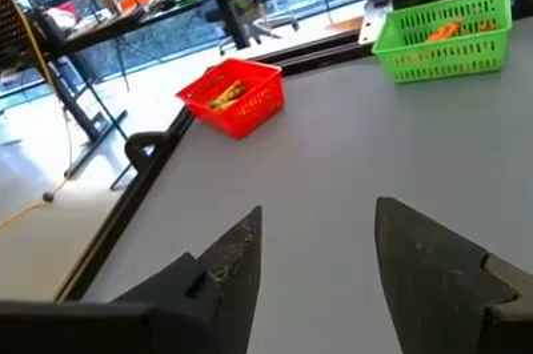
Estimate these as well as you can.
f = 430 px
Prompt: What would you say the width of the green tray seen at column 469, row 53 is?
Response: 0.155 m.

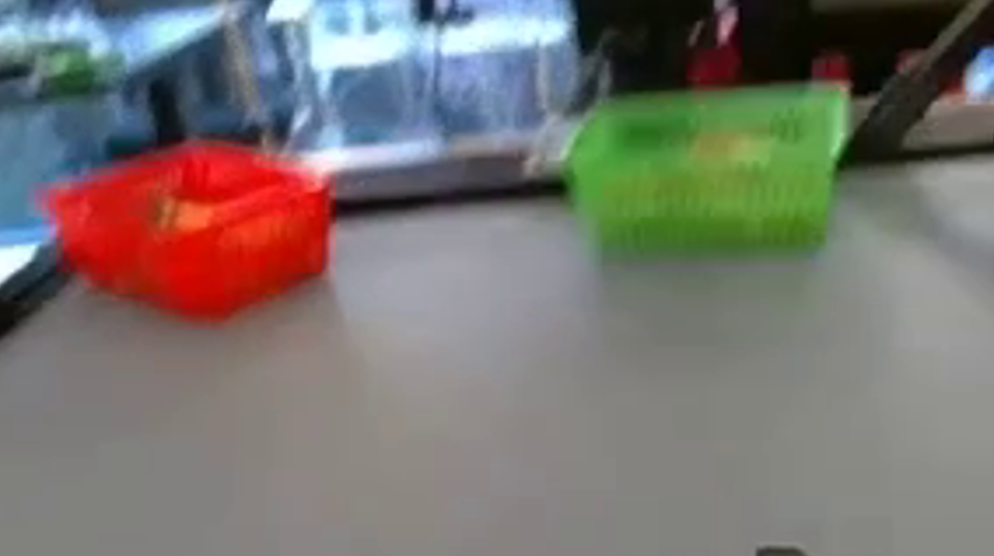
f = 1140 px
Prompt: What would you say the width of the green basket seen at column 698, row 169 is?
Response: 0.141 m.

